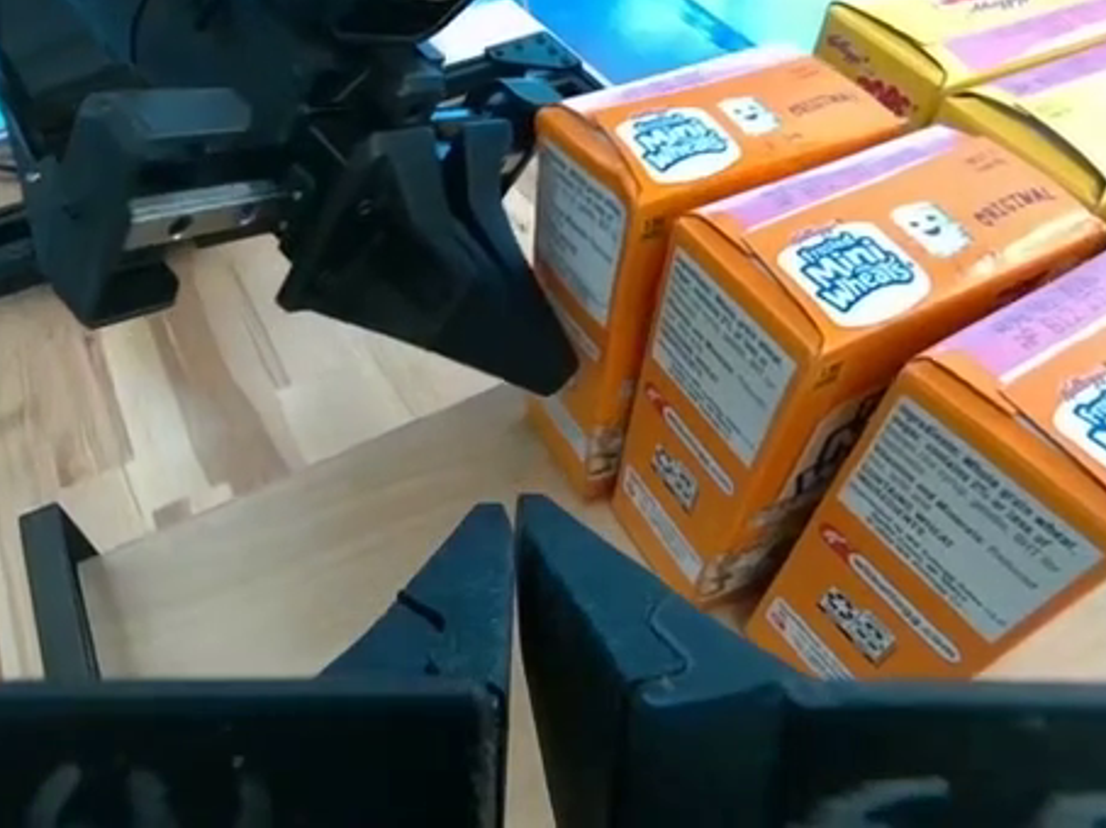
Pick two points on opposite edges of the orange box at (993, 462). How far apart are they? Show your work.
Physical size ≈ 4.4 cm
Endpoints: (921, 359), (1084, 592)
Size in pixels = √((1084 - 921)² + (592 - 359)²) = 284 px
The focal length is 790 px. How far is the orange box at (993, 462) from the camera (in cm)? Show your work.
Distance = focal length · physical size / size in pixels = 790 · 4.4 / 284 = 12.2 cm
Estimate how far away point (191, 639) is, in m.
0.236
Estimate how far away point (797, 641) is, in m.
0.206
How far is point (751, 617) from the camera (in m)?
0.225
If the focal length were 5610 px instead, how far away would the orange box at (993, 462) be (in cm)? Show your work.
Distance = focal length · physical size / size in pixels = 5610 · 4.4 / 284 = 86.9 cm
